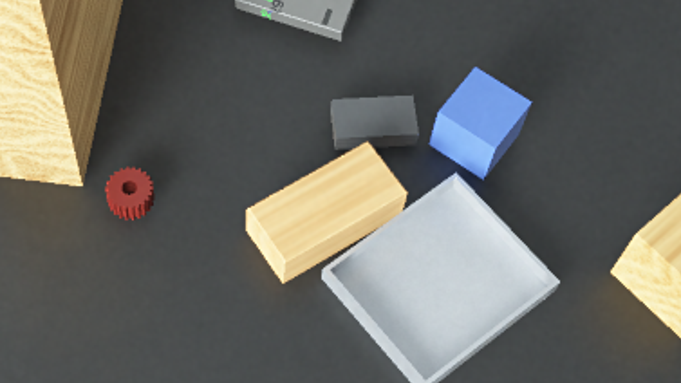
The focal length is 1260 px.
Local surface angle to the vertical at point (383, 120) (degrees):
90°
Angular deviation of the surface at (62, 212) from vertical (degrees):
90°
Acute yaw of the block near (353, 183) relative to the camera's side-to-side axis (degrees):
34°
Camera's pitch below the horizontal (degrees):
63°
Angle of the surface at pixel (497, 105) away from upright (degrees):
90°
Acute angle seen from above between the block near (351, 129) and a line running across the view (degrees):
6°
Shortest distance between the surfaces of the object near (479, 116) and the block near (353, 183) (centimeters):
3 centimeters
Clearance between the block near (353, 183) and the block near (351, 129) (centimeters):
1 centimeter
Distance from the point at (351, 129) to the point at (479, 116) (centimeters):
6 centimeters
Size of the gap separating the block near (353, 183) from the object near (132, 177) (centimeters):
4 centimeters
